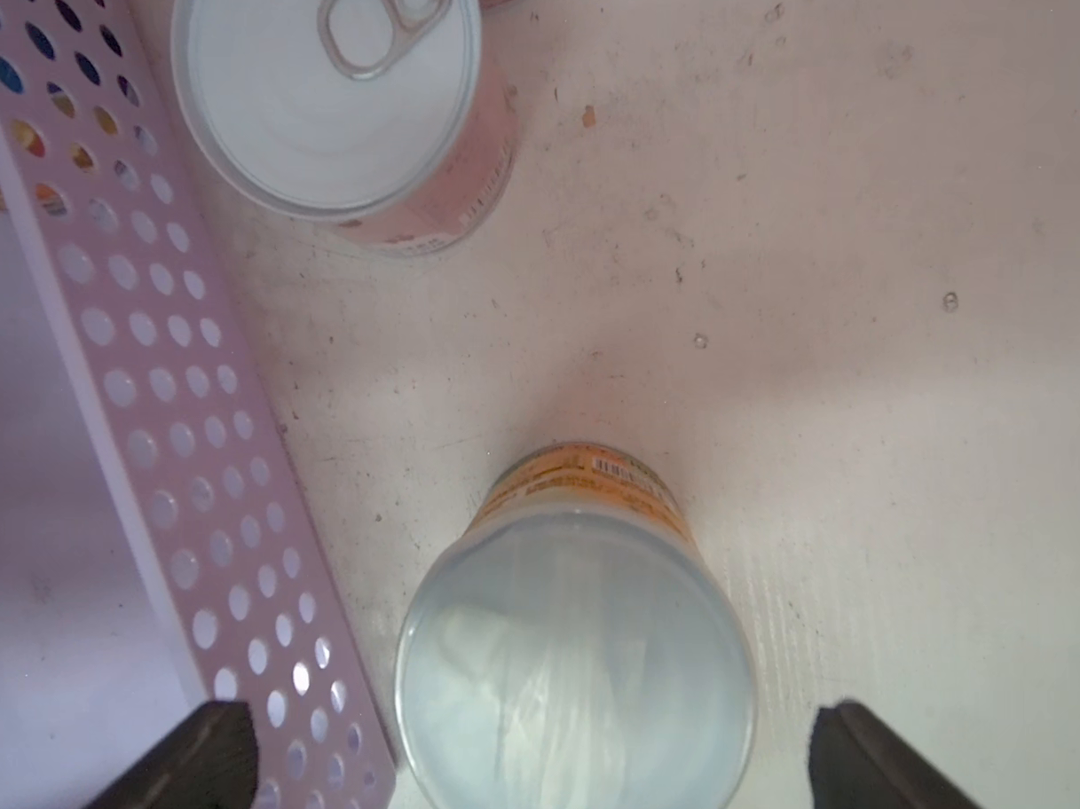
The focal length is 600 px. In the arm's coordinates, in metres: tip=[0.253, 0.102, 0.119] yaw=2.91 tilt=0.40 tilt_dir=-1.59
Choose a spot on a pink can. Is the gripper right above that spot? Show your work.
Pink can: at (343, 95)
Going straight down, the gripper lands at: (558, 652)
Offset right in the picture ≈ -0.055 m
Offset up in the picture ≈ 0.115 m
Picture right, in the arm's axes = (cos(yaw), sin(yaw)) = (cos(2.91), sin(2.91)) = (-0.973, 0.230)
Picture up, in the arm's axes = (-sin(yaw), cos(yaw)) = (-0.230, -0.973)
Move = offset right * picture right + offset up * picture up = -0.055 * (-0.973, 0.230) + 0.115 * (-0.230, -0.973) = (0.027, -0.125) m
New position = tip + move = (0.253, 0.102) + (0.027, -0.125) = (0.280, -0.023) m
Distance to move = sqrt(0.027^2 + (-0.125)^2) = 0.128 m
Lined up (within 0.02 m)? 0.128 >= 0.02, so no
